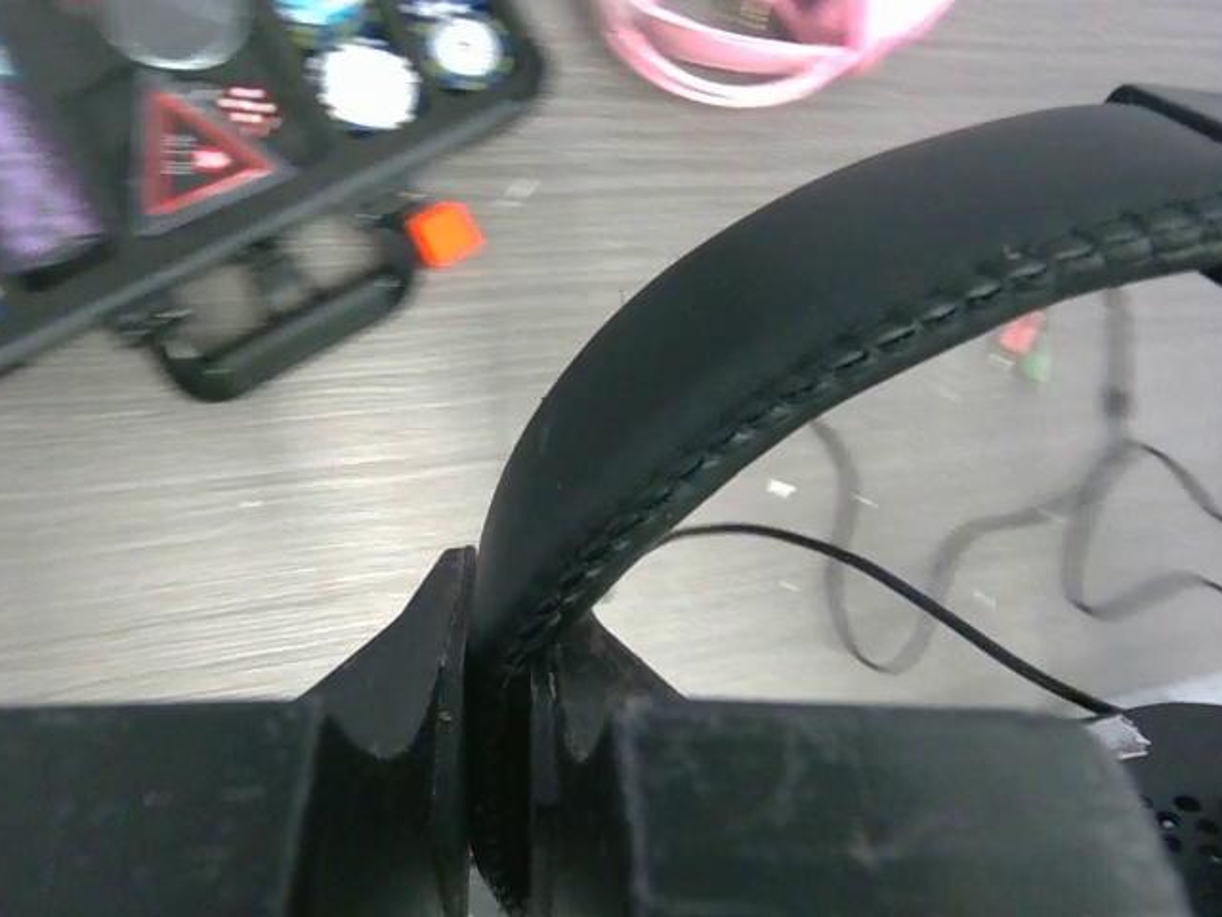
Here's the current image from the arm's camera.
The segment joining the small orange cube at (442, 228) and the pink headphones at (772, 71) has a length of 208 mm.
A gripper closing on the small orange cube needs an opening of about 33 mm.
